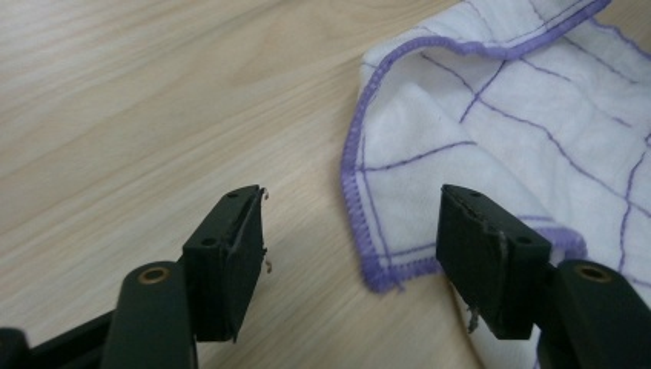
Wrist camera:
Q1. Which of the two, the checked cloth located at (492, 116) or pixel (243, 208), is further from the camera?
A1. The checked cloth located at (492, 116).

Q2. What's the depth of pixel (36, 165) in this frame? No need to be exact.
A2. 0.12 m.

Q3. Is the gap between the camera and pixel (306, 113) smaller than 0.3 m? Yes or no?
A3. Yes.

